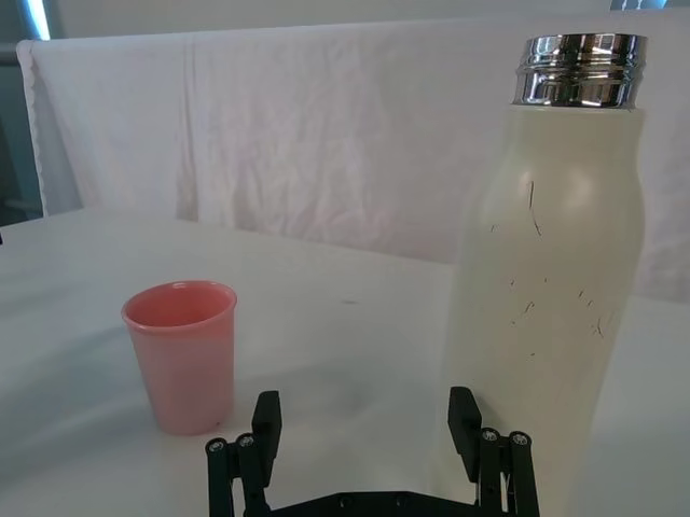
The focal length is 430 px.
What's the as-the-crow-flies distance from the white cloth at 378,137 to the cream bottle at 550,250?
About 51.0 cm.
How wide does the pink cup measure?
About 5.6 cm.
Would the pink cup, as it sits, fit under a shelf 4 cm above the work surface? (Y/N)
N.
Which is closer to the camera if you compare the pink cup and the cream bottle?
the cream bottle
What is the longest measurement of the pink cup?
It's about 9.9 cm long.
